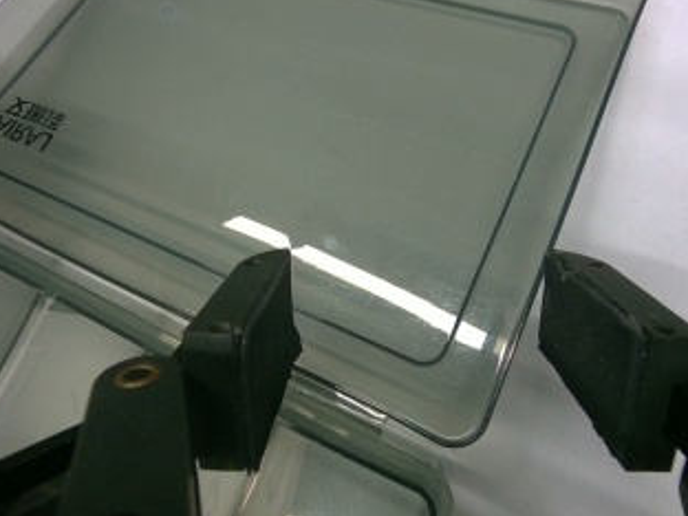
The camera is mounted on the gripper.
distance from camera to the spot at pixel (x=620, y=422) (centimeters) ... 7.1
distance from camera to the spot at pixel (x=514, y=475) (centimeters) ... 11.6
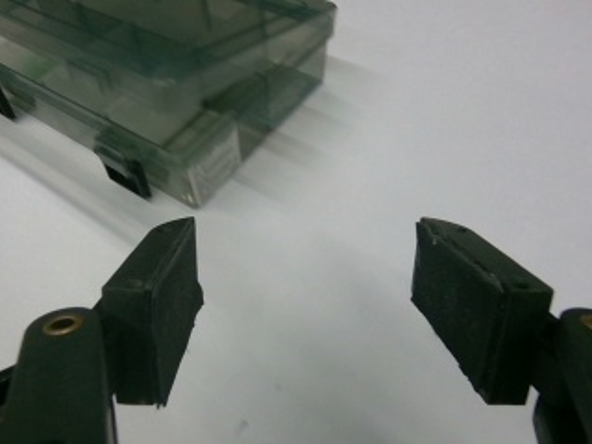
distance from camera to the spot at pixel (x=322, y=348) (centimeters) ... 16.1
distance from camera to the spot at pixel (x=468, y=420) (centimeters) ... 14.7
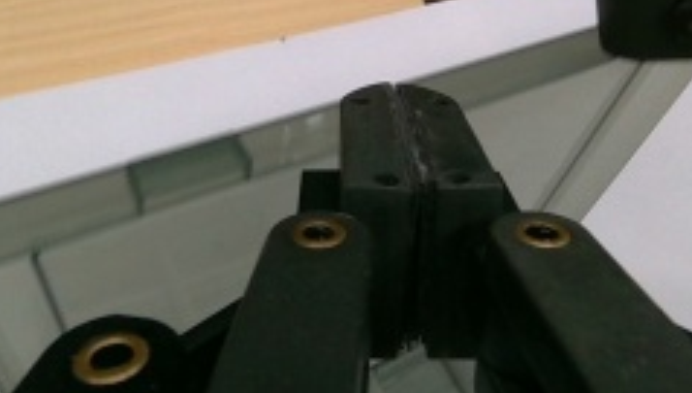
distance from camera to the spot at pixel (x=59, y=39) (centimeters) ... 35.4
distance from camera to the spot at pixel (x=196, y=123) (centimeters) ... 31.8
